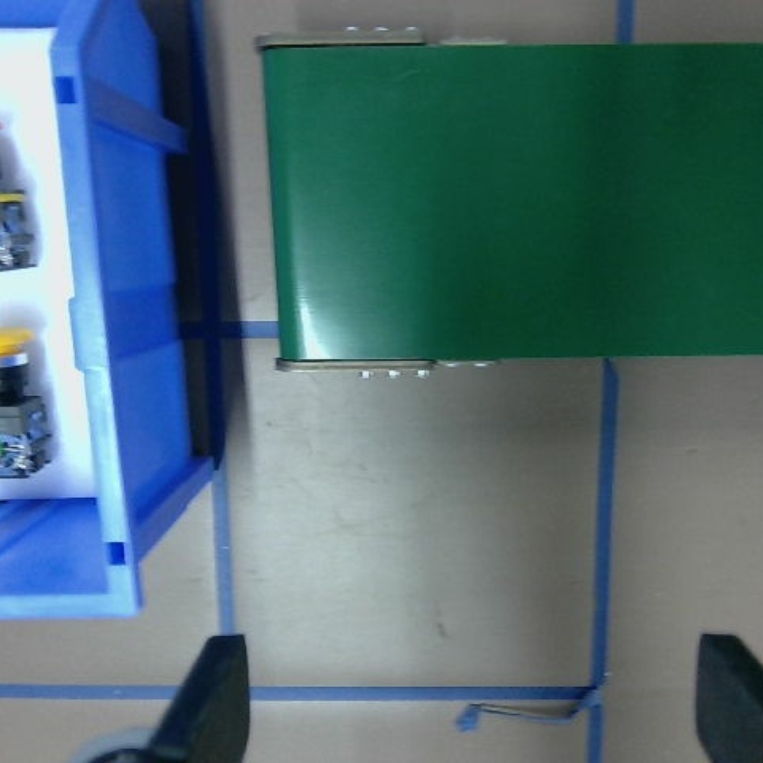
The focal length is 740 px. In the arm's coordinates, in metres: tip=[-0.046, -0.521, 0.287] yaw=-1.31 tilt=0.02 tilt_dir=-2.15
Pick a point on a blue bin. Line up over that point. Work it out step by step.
Blue bin: pixel (62, 557)
Where the gripper would land: (440, 418)
Error right in the image ≈ -0.186 m
Error up in the image ≈ -0.047 m
Image right, in the arm's axes = (cos(yaw), sin(yaw)) = (cos(-1.31), sin(-1.31)) = (0.258, -0.966)
Image up, in the arm's axes = (-sin(yaw), cos(yaw)) = (0.966, 0.258)
Move = error right × image right + error up × image up = -0.186 × (0.258, -0.966) + (-0.047) × (0.966, 0.258) = (-0.093, 0.168) m
Goal = tip + move = (-0.046, -0.521) + (-0.093, 0.168) = (-0.139, -0.353) m
Length of the move = √((-0.093)² + 0.168²) = 0.192 m
Lined up to begin with (within 0.02 m)? 0.192 ≥ 0.02, so no
